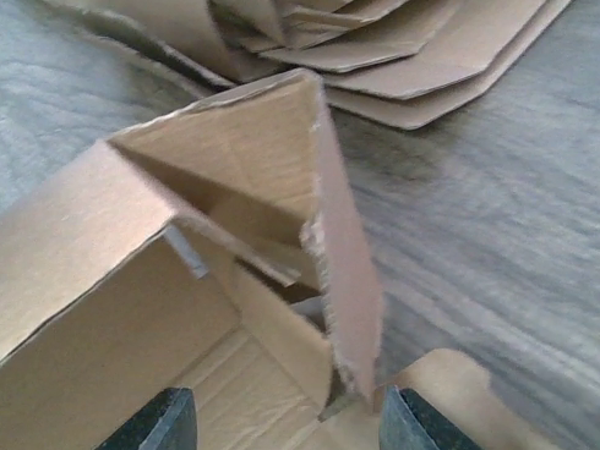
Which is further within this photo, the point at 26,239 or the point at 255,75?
the point at 255,75

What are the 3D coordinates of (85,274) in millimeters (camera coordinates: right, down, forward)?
(-38, 9, 82)

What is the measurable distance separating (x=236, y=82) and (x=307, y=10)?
5.1 centimetres

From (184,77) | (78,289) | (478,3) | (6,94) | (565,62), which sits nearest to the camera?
(78,289)

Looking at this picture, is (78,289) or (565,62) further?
(565,62)

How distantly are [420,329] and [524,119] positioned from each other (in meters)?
0.11

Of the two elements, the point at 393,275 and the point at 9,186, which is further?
the point at 9,186

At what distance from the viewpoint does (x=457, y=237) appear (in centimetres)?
18.8

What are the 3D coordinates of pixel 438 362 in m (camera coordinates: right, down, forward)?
(0.042, 0.042, 0.146)

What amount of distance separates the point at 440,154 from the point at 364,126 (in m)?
0.04

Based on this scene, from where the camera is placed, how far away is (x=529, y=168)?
201 millimetres

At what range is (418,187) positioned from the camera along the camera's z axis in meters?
0.21

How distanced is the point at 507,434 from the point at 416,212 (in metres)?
0.09

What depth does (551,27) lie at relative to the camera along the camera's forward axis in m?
0.25

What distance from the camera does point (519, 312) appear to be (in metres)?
0.16

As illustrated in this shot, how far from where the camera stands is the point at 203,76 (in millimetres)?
206

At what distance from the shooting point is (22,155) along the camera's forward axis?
29.7cm

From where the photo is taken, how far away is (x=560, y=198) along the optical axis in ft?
0.62

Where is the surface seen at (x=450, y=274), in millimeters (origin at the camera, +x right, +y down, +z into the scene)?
(55, 18, 178)

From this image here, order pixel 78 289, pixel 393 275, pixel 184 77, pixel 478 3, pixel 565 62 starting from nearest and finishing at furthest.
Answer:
pixel 78 289 < pixel 393 275 < pixel 184 77 < pixel 565 62 < pixel 478 3

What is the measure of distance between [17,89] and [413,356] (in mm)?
351

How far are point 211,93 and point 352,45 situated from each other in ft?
0.31

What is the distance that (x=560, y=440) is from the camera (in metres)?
0.14
